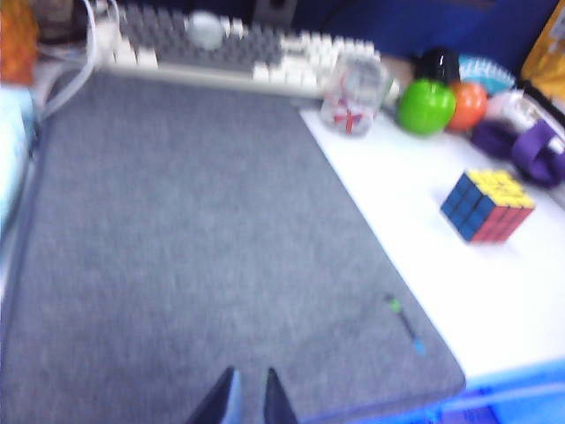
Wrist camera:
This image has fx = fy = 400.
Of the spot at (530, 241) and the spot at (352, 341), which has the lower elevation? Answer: The spot at (530, 241).
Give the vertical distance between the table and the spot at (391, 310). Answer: 2.5 centimeters.
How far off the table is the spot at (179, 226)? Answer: 1.8 centimeters.
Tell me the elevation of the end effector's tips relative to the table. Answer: 15.5 centimeters.
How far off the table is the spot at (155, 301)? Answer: 1.9 centimeters.
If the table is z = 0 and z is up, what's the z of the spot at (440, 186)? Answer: 0.0 centimeters.
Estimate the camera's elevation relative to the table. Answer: 24.4 centimeters.
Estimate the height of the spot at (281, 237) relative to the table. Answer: 2.0 centimeters.
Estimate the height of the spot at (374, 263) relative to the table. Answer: 2.0 centimeters.
